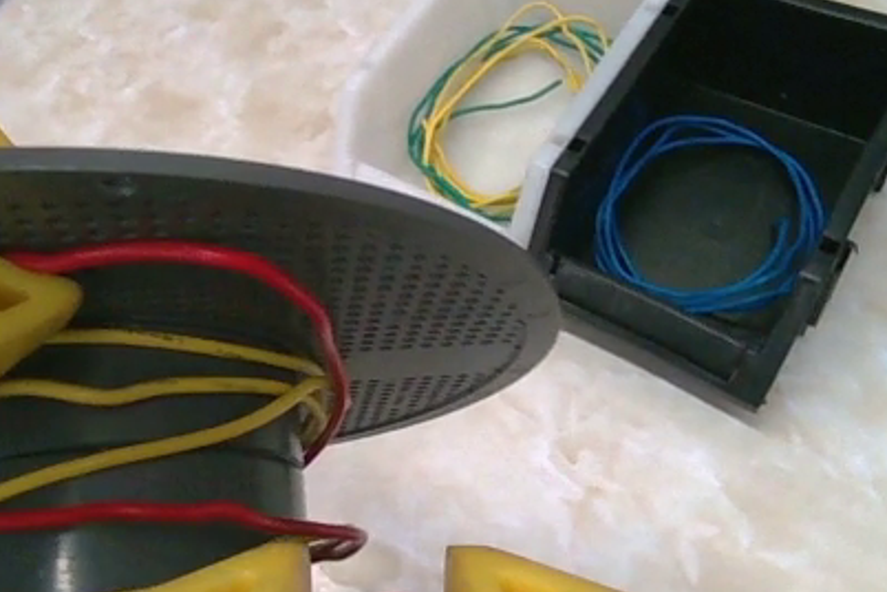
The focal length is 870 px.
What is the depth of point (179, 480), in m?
0.153
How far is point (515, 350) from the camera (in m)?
0.198
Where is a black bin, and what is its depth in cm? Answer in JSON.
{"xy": [821, 76], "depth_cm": 42.5}
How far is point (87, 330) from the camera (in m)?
0.148
